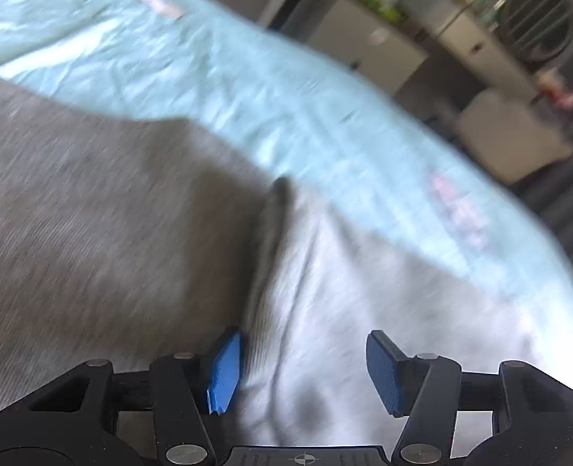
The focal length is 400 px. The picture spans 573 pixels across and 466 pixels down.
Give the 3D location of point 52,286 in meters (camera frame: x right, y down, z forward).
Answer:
(-0.088, 0.019, 0.130)

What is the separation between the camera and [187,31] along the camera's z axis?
0.360m

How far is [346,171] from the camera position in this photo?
356 millimetres

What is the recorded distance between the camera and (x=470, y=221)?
48.5 cm

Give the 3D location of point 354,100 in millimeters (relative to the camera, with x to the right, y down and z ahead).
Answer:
(85, -168, 483)

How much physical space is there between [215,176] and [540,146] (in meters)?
1.470

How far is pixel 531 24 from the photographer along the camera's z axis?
1.492m

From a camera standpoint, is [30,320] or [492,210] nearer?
[30,320]

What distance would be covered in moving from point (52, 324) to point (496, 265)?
0.484 m

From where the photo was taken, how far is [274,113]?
0.348 m

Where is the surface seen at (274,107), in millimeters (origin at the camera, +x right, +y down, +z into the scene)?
(-12, -114, 353)

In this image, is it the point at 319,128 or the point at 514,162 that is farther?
the point at 514,162

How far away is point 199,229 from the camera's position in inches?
7.37

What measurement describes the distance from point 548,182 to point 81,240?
1.888 metres

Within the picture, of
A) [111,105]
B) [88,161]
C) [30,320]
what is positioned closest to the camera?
[30,320]

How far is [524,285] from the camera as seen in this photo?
474mm

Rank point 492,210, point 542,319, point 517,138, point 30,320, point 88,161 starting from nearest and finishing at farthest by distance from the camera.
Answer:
point 30,320 → point 88,161 → point 542,319 → point 492,210 → point 517,138

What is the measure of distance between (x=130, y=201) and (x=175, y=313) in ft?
0.182

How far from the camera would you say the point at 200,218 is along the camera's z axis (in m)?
0.191

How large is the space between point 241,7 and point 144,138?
67.13 inches

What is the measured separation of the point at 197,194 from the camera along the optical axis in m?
0.198

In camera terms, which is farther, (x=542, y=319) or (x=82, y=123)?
(x=542, y=319)

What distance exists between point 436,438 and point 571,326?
2.035 feet
